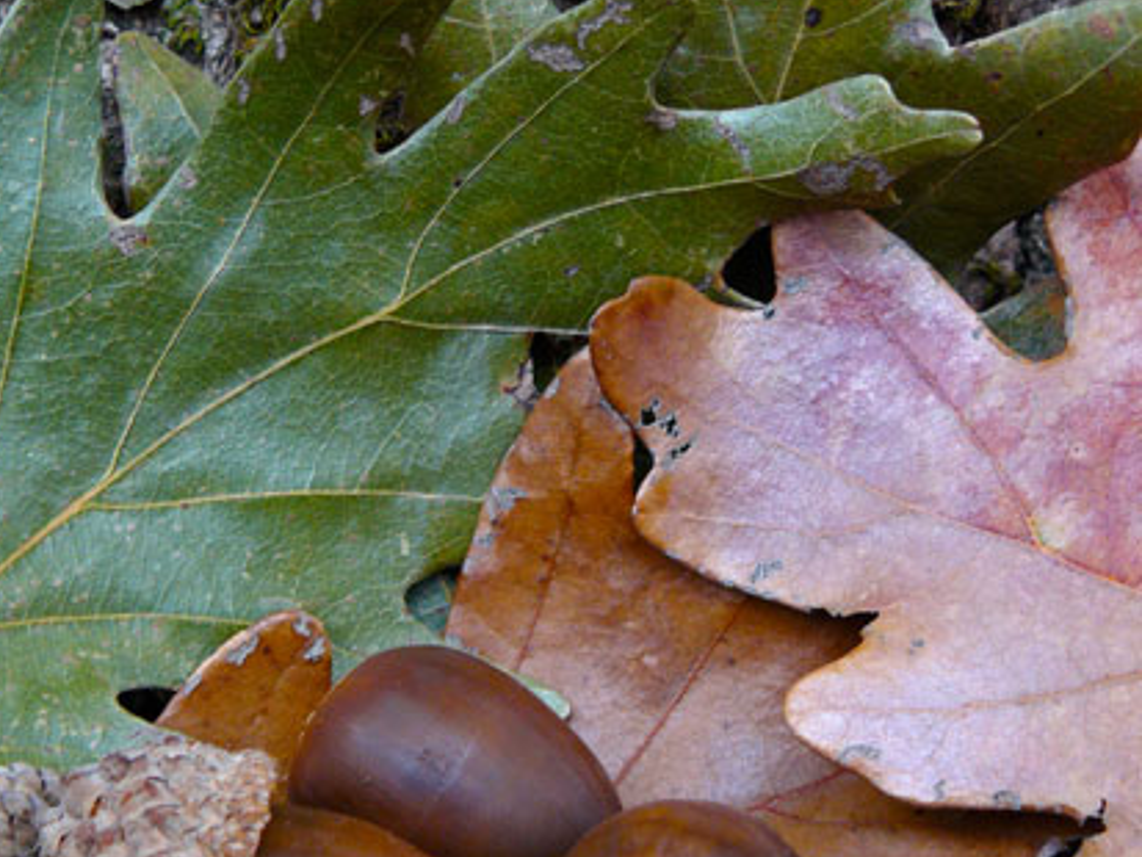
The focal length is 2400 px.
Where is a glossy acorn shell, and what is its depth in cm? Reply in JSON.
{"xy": [454, 767], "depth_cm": 15.0}
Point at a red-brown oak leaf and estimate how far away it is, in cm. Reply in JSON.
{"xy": [736, 742], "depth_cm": 16.3}
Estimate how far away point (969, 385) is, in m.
0.16
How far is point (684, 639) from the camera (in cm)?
16.5
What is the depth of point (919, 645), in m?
0.16
